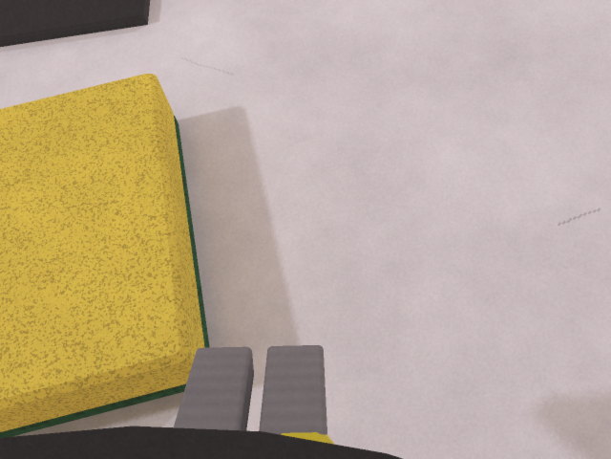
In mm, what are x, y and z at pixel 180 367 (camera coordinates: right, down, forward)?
(-34, 38, 144)

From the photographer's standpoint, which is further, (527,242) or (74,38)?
(74,38)

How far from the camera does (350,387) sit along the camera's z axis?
0.159 meters

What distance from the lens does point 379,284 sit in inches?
6.90

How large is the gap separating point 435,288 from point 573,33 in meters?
0.134

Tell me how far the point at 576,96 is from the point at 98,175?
18.1cm

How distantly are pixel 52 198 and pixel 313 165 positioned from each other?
92mm

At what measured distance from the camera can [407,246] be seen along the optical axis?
181mm

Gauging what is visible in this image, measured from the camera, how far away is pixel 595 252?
173 millimetres

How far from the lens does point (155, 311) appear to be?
0.483ft

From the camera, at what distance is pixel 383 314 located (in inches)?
6.69

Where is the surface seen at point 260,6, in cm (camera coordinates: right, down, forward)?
(-2.2, -10.8, 25.4)

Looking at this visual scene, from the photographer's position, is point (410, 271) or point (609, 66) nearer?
point (410, 271)

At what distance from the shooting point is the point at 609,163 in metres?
0.190

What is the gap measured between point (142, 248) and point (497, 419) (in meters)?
0.115

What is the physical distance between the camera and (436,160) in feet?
0.650

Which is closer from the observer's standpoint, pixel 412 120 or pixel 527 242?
pixel 527 242

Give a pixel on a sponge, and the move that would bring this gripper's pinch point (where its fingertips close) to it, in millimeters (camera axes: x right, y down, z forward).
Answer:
(94, 255), offset (-55, -16, 63)
